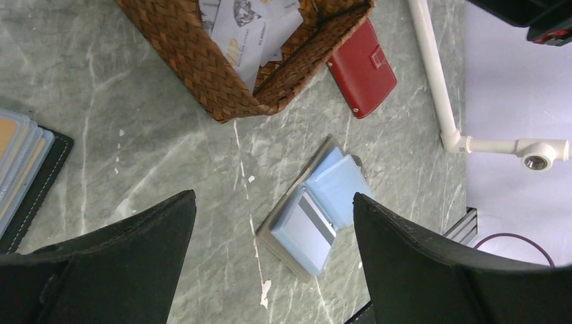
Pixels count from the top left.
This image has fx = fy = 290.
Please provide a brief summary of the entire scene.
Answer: The camera looks down between two dark gripper fingers at several items on a flat surface. A brown woven basket holding cards or packets is near the top, with a red item beside it and a small tray holding pale blue and white items below. A dark-edged tray is partly visible at the left, and a white pipe-like arm is at the upper right.
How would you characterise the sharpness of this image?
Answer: Somewhat soft, with low fine detail.
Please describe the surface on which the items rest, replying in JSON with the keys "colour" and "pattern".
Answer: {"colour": "grey", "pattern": "marbled with pale veins"}
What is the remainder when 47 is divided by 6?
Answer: Five.
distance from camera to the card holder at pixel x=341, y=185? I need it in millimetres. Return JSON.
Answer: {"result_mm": 352}
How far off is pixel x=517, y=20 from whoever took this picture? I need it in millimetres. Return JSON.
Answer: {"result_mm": 179}
